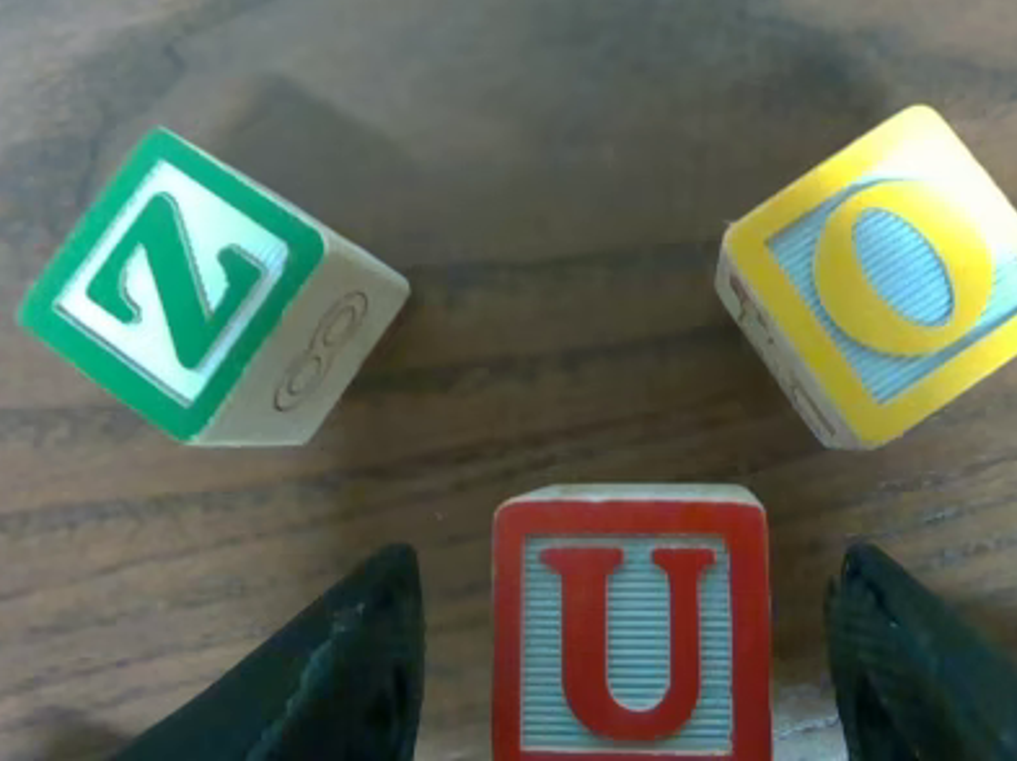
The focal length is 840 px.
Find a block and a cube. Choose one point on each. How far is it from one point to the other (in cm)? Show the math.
Block: pixel (213, 306), depth ≈ 9.9 cm
Cube: pixel (627, 562), depth ≈ 9.2 cm
Difference in the image plane ≈ 5.6 cm
Depth difference = 9.9 − 9.2 = 0.7 cm
Straight-line distance = √(difference in the image plane² + depth difference²) = √(5.6² + 0.7²) = 5.6 cm
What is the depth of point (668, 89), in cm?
13.1
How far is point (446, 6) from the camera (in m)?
0.136
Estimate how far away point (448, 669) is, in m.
0.119
